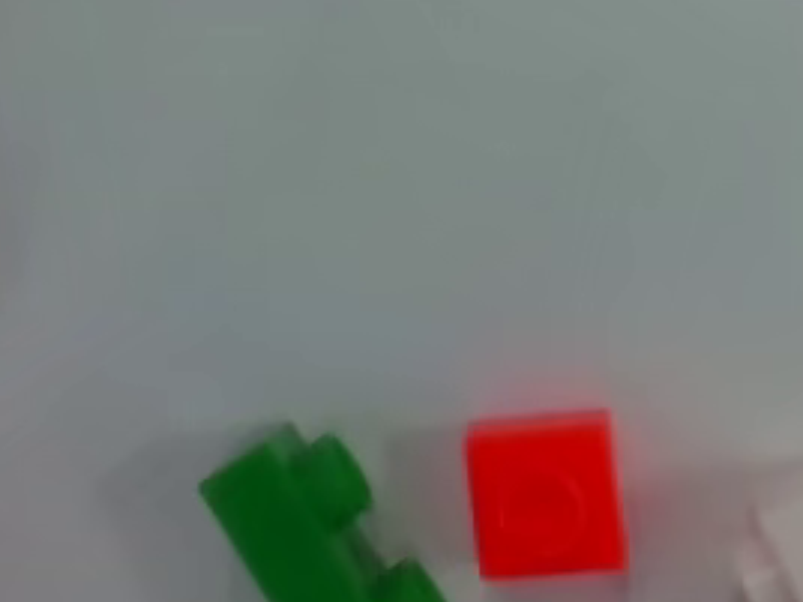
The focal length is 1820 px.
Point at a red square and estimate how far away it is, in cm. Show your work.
Position in the image: (549, 519)
Opposite edges: (538, 416), (552, 574)
Size in the image = sqrt((552 - 538)^2 + (574 - 416)^2) = 159 px
True size ≈ 1.6 cm
Distance from the camera = focal length * true size / size in the image = 1820 * 1.6 / 159 = 18.3 cm
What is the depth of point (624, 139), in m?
0.200
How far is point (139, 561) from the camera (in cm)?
20.7
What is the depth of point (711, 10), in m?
0.199
